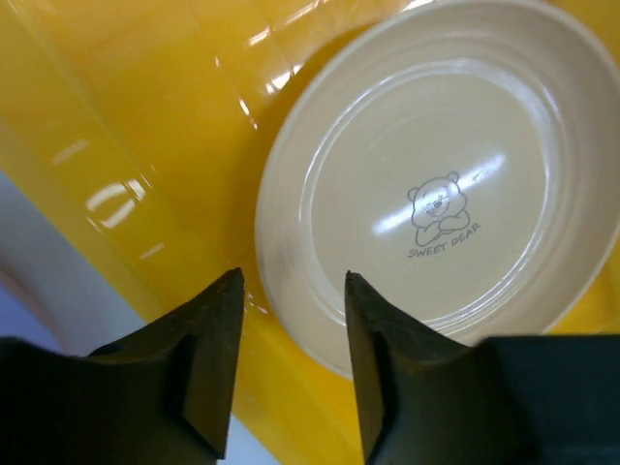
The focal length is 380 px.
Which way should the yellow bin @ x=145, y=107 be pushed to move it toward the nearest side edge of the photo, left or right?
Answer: left
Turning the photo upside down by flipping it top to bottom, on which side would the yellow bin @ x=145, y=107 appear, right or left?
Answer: left
